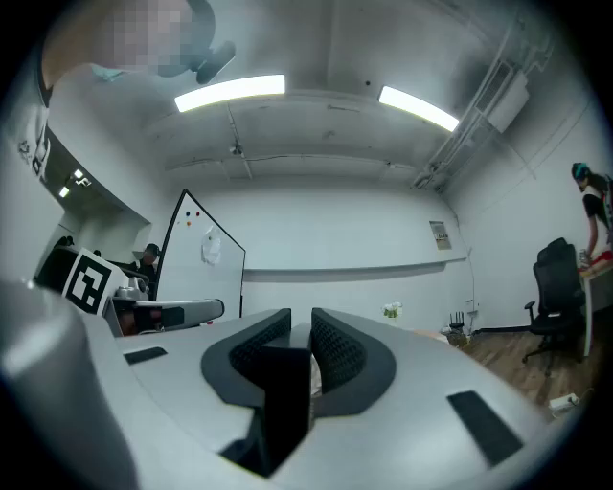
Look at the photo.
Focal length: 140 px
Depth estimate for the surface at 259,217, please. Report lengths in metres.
2.03 m

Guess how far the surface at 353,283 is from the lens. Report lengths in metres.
1.82 m

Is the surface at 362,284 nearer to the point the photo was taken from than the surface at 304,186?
Yep

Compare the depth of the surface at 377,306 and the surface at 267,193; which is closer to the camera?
The surface at 377,306

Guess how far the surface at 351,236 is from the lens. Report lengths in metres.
1.93 m

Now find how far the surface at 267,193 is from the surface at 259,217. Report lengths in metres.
0.45 m

